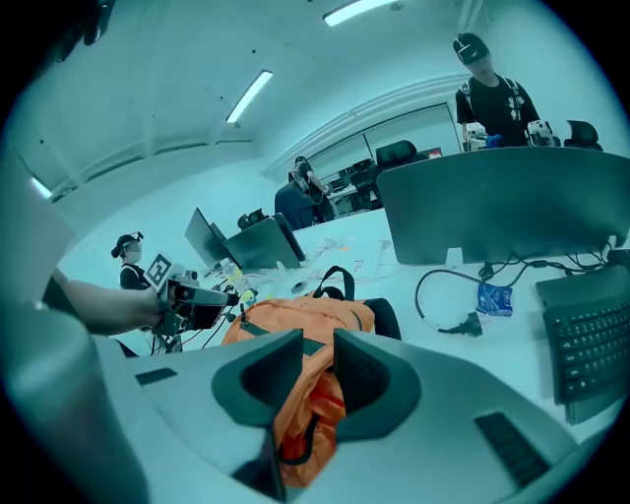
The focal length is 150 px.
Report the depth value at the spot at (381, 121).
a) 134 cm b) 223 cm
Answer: b
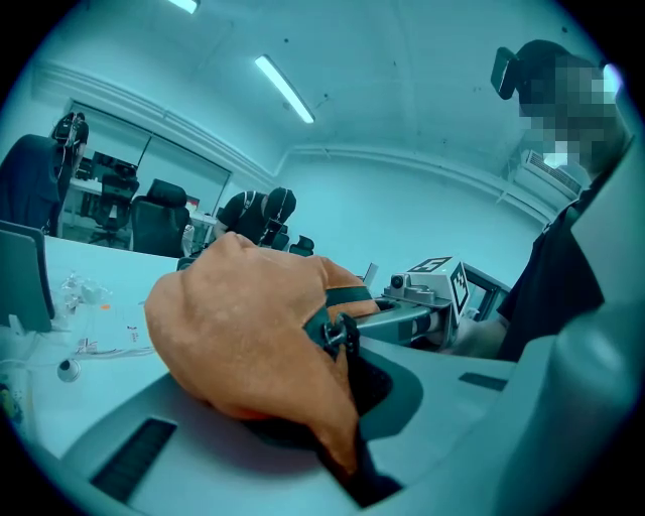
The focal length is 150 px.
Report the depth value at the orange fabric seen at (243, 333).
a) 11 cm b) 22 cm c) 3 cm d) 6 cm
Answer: d
